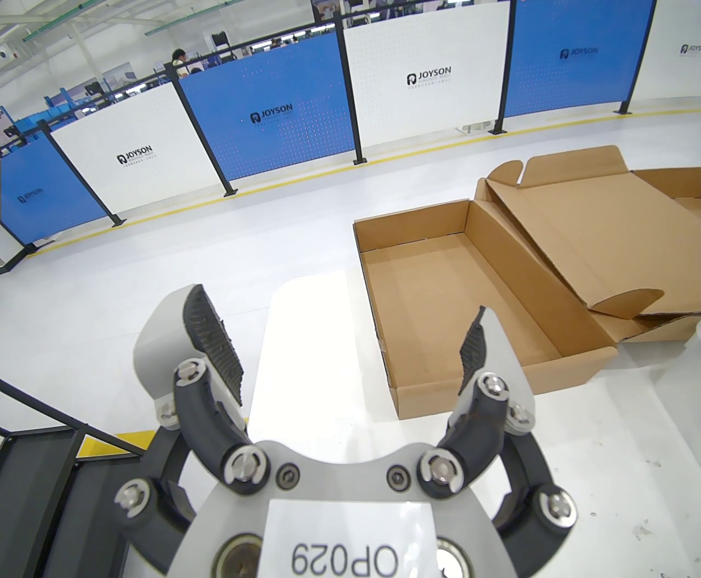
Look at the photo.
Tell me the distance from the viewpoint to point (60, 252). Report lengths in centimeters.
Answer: 252.0
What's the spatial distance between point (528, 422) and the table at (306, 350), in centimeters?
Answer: 31.3
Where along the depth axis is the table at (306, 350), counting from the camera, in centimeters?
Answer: 37.2
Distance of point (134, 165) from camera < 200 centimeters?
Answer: No.
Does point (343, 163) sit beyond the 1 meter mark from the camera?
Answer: Yes.
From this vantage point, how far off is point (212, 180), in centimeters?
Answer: 273.9
